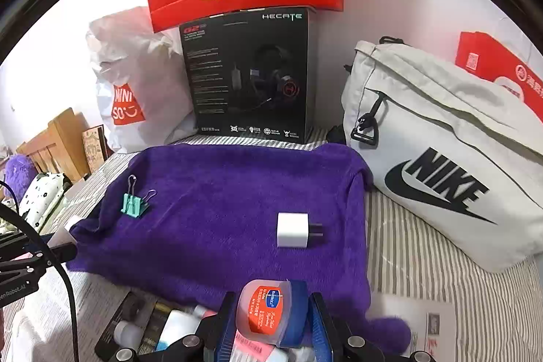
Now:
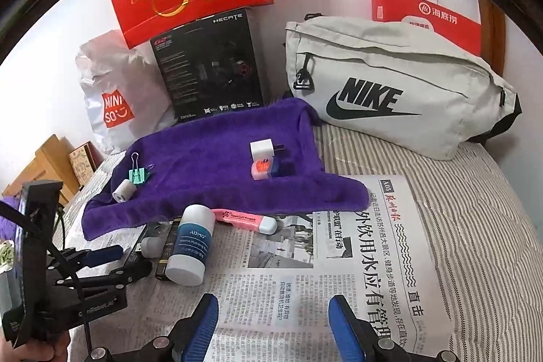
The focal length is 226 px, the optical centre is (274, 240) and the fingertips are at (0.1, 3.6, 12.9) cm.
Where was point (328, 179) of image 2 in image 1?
[368, 319]
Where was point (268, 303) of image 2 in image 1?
out of view
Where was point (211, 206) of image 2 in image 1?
[209, 306]
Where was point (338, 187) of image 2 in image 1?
[378, 331]
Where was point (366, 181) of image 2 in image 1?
[412, 315]
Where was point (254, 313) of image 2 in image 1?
out of view
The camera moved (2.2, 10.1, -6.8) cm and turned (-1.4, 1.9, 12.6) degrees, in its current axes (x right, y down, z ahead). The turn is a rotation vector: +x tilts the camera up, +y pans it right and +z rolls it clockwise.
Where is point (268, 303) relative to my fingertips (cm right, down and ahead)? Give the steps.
Match in image 1: out of view, so can't triangulate
Estimated depth ≈ 18.2 cm
Right of the camera = (x - centre x) · depth / focal length = (268 - 274) · 18.2 / 226 = -0.5 cm
Down from the camera = (y - centre y) · depth / focal length = (303 - 240) · 18.2 / 226 = 5.1 cm
Offset = (right, down, depth) - fingertips = (-0.5, 5.1, 18.2) - (0.1, 3.6, 12.9) = (-0.6, 1.5, 5.3) cm
Between the fingers? no
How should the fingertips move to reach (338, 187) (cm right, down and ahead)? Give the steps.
Match in image 1: (378, 331)
Lens distortion: too large to triangulate
Estimated depth ≈ 21.1 cm
Right of the camera ≈ 6.3 cm
Down from the camera ≈ -5.2 cm
Offset = (right, down, depth) - fingertips = (6.3, -5.2, 21.1) - (0.1, 3.6, 12.9) = (6.2, -8.8, 8.2) cm
Between the fingers? no
